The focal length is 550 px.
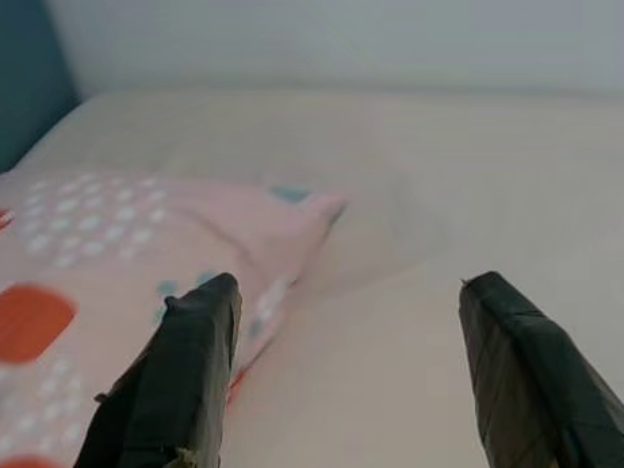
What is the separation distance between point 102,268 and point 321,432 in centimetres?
19.4

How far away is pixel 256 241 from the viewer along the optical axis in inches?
16.95

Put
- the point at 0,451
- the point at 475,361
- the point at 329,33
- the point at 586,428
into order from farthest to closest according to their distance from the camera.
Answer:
1. the point at 329,33
2. the point at 0,451
3. the point at 475,361
4. the point at 586,428

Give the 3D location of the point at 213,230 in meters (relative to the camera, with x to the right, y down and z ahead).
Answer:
(-0.076, -0.003, 0.420)

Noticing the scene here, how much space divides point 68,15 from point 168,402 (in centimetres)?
90.9

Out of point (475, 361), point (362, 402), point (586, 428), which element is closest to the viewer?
point (586, 428)

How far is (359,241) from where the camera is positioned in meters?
0.56

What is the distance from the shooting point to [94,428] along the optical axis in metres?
0.07

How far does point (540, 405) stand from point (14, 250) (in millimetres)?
386

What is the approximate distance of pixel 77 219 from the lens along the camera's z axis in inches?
15.87

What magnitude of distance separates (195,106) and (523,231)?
507 millimetres

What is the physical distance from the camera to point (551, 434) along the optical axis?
6.8 centimetres

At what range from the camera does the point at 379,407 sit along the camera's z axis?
41.2cm

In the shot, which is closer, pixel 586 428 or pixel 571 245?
pixel 586 428

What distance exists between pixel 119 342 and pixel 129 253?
72 mm

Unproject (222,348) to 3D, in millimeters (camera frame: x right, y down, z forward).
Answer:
(-14, 18, 85)

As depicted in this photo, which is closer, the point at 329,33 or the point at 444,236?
the point at 444,236

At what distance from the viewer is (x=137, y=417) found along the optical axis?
0.07 meters

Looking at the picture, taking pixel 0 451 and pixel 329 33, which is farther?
pixel 329 33

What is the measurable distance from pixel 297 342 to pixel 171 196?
15.9cm

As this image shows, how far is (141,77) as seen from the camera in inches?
34.08

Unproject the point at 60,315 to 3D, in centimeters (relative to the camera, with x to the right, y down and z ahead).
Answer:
(-15.6, 5.1, 33.7)

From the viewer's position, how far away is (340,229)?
1.905 ft
